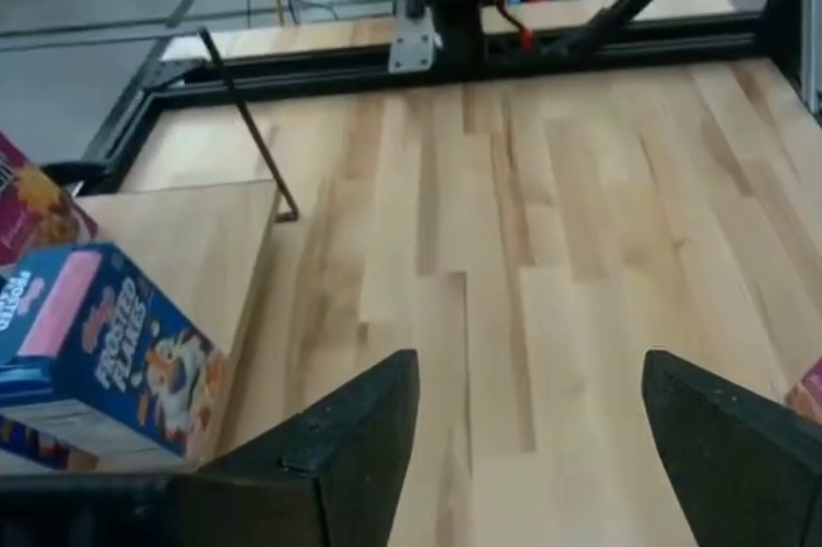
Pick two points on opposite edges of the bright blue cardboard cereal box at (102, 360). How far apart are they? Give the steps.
Real size ≈ 8.7 cm
Edge pixels: (65, 442), (142, 274)
Apparent size = √((142 − 65)² + (442 − 274)²) = 185 px
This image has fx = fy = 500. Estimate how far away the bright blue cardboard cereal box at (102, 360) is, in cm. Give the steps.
Distance from the camera = focal length × real size ÷ apparent size = 500 × 8.7 ÷ 185 = 23.5 cm
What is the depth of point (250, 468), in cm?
5.9
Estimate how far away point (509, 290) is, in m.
0.407
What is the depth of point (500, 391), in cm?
35.6
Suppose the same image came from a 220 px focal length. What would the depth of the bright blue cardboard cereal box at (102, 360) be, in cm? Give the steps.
Distance from the camera = focal length × real size ÷ apparent size = 220 × 8.7 ÷ 185 = 10.3 cm
